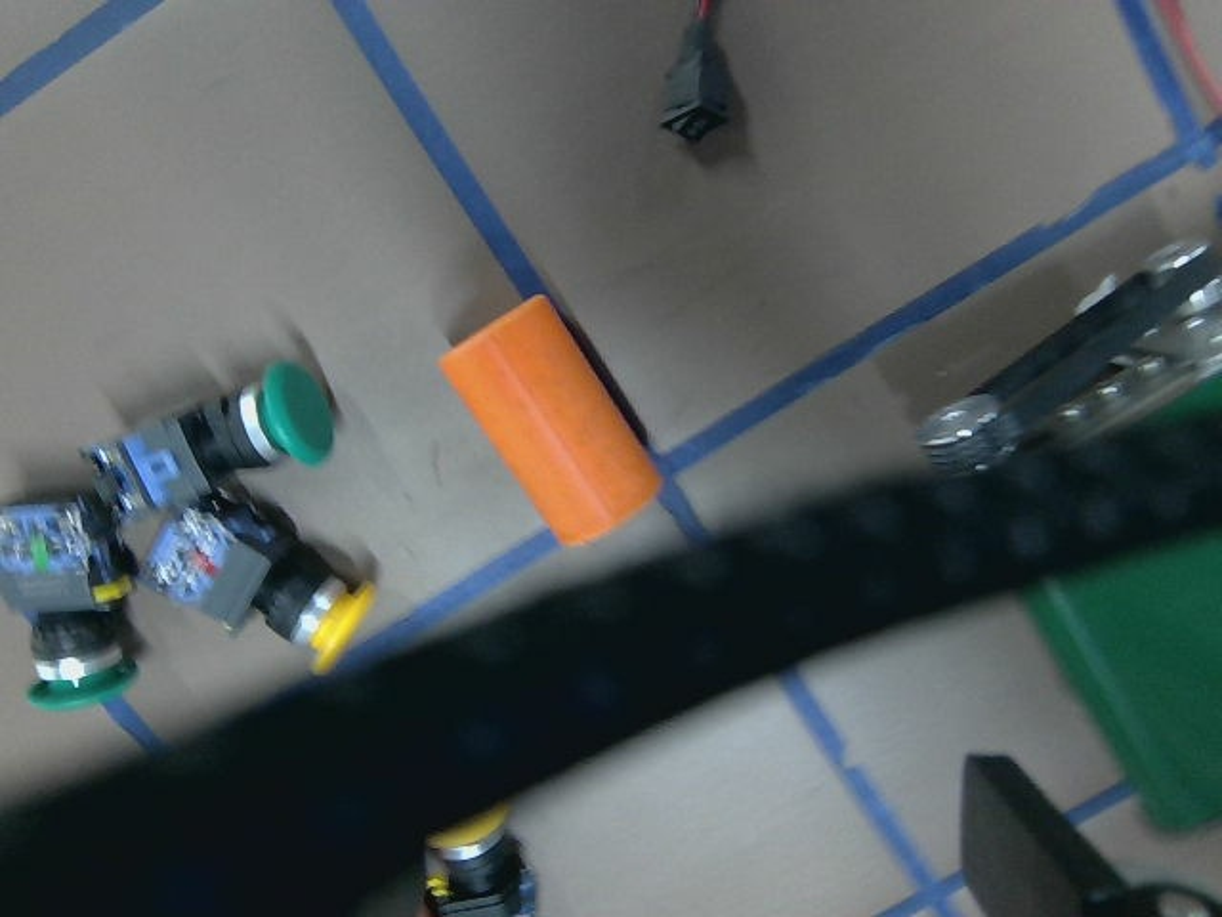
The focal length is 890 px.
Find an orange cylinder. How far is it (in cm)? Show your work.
Location: (524, 377)
Edges: (489, 326), (618, 525)
Apparent size = sqrt((618 - 489)^2 + (525 - 326)^2) = 237 px
Physical size: about 8.4 cm
Distance = focal length * physical size / apparent size = 890 * 8.4 / 237 = 31.5 cm
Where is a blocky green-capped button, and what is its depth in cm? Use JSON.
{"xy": [294, 409], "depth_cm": 31.0}
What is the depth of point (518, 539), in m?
0.362
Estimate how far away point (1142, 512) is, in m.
0.289
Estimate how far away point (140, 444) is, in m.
0.308
